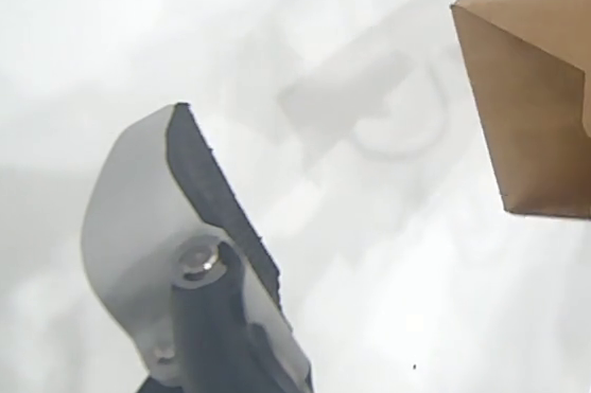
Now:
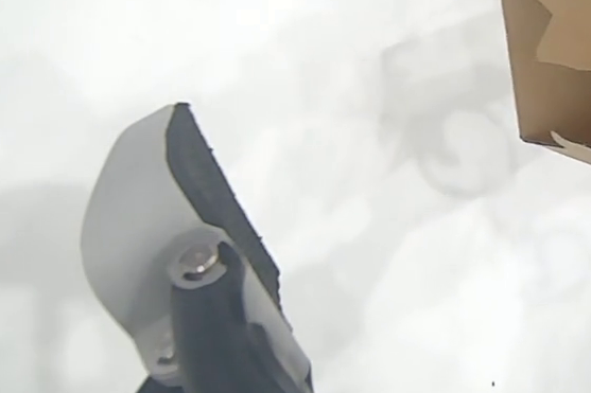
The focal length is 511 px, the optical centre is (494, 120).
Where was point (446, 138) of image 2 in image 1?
[347, 110]
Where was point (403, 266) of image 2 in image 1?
[306, 256]
